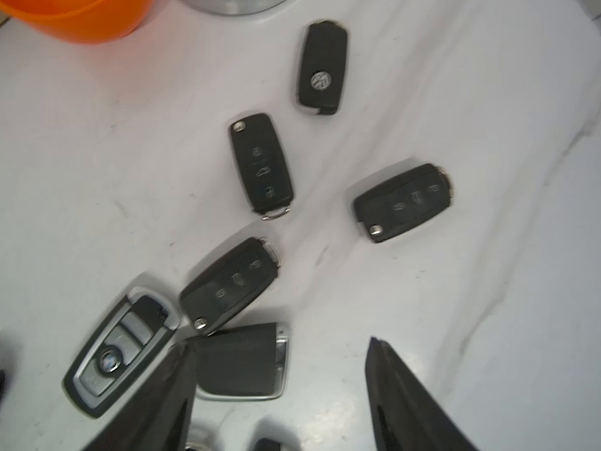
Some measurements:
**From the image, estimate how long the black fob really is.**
Around 0.063 metres, longest side.

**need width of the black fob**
My estimate is 0.033 metres.

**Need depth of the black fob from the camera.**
Estimated at 0.186 metres.

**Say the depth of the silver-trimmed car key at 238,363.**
0.181 metres or so.

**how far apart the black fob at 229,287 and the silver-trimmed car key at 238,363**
Estimated: 0.043 metres.

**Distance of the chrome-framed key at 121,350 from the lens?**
It's about 0.180 metres away.

